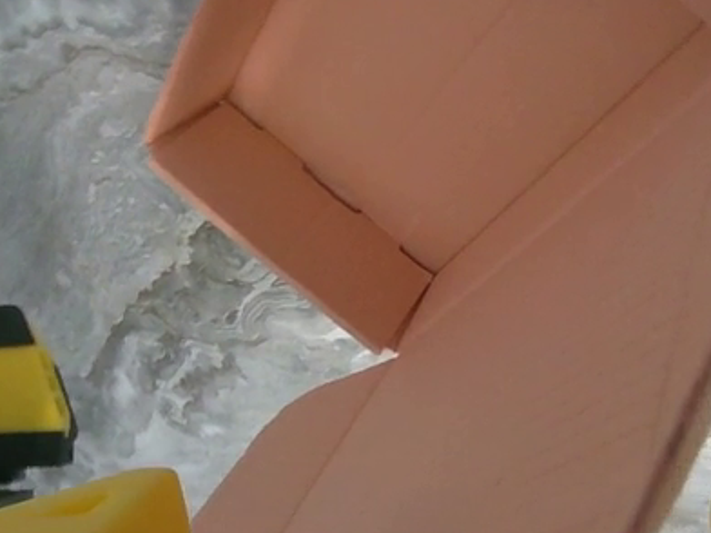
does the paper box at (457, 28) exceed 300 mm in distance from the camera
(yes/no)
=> No
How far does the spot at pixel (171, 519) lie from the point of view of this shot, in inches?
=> 3.8
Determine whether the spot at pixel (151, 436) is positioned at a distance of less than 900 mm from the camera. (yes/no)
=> Yes
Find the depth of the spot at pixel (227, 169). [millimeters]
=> 250
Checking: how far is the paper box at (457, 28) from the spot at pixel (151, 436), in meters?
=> 0.353
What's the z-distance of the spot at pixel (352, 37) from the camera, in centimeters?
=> 22.0
